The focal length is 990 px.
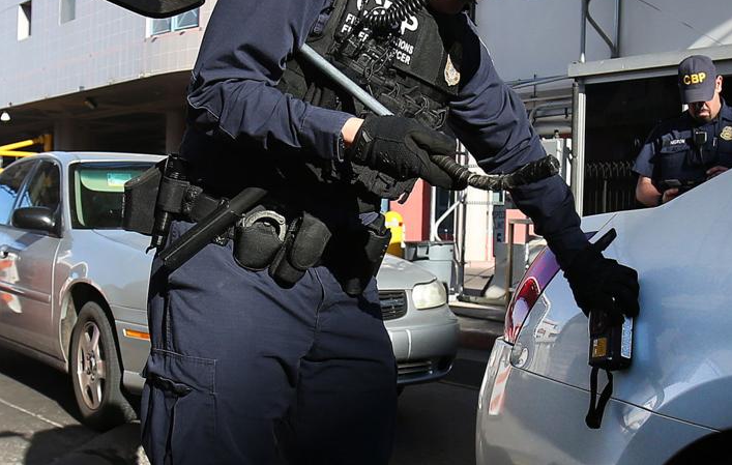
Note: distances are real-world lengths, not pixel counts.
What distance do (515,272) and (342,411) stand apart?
807cm

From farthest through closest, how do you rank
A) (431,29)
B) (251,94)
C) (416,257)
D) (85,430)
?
(416,257)
(85,430)
(431,29)
(251,94)

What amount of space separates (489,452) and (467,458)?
2059mm

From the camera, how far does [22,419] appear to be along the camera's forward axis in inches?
211

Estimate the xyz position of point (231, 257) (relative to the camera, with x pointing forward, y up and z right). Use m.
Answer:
(1.97, -0.05, -0.27)

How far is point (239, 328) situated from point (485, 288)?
371 inches

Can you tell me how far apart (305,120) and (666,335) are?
1.07 meters

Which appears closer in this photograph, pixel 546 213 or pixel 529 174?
pixel 529 174

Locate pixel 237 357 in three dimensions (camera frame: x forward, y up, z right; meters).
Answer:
(1.93, -0.24, -0.25)

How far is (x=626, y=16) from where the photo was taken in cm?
1135

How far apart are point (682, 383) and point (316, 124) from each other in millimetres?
1079

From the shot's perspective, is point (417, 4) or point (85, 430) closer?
point (417, 4)

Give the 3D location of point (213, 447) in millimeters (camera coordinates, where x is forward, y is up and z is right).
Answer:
(1913, -417, -295)

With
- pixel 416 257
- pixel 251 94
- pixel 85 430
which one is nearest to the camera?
pixel 251 94

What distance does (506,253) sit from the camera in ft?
35.5

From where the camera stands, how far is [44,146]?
85.7ft

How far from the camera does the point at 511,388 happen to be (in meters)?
2.76

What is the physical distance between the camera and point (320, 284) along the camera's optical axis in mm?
2058

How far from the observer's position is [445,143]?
1.78m

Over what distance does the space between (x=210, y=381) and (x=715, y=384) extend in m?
1.11

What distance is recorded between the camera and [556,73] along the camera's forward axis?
12.1m

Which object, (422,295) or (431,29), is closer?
(431,29)

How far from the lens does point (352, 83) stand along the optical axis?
1.97m
